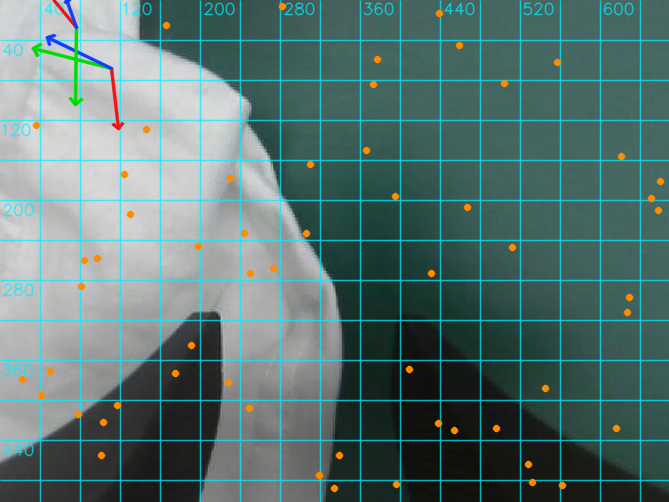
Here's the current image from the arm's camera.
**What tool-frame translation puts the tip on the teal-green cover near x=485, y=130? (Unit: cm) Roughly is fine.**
The move is 5 cm to the right, 4 cm up and 4 cm forward.

